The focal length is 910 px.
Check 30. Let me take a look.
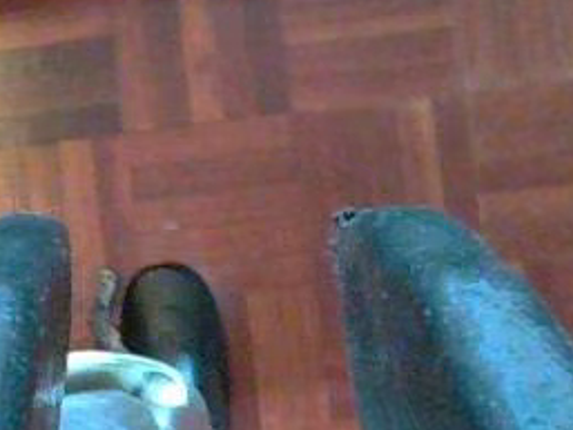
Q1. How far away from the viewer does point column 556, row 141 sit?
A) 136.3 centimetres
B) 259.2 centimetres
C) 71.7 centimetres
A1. C

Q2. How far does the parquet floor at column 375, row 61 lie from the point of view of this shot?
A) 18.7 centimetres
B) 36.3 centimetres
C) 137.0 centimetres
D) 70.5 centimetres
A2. D

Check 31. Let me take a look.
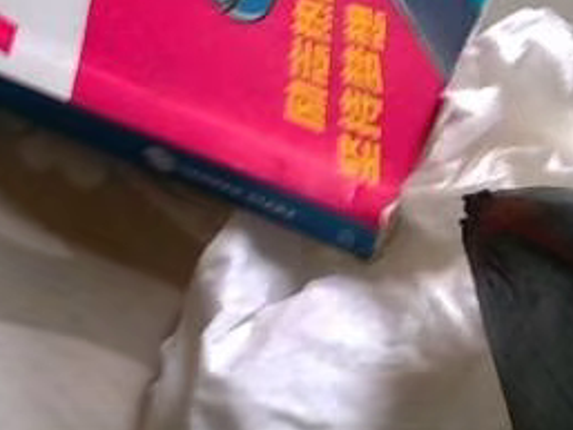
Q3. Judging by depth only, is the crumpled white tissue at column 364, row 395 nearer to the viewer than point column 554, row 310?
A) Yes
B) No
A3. B

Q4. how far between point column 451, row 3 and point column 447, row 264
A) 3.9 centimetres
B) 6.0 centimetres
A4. A

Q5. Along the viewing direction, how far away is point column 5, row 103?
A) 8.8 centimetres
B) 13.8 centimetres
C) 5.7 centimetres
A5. B

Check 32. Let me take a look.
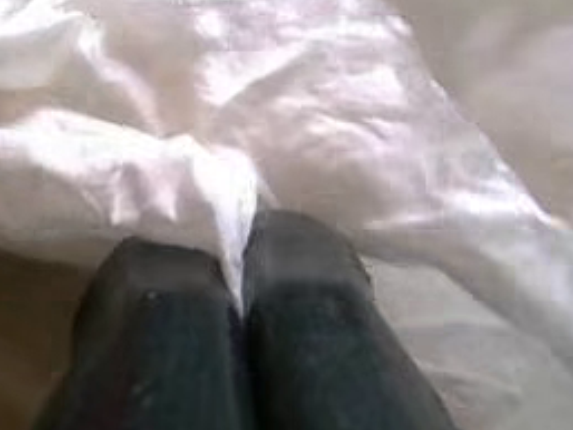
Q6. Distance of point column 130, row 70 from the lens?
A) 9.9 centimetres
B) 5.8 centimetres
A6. A

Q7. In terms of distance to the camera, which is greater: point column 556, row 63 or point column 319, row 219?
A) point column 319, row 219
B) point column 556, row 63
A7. B

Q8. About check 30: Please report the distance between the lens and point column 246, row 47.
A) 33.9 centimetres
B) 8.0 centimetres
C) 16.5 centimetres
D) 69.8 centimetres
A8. D

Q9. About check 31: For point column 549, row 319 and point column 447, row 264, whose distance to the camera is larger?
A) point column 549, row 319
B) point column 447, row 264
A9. B

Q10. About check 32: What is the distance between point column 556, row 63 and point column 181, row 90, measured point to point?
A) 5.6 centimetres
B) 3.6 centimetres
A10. A

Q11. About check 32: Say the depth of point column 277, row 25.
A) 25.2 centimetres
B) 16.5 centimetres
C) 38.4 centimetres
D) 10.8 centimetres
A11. D

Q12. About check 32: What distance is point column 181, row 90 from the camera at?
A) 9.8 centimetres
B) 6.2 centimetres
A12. A

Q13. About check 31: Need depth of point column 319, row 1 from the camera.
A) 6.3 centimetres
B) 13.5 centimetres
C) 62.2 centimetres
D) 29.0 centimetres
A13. B

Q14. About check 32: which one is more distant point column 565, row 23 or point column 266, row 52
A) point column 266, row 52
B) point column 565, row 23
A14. B

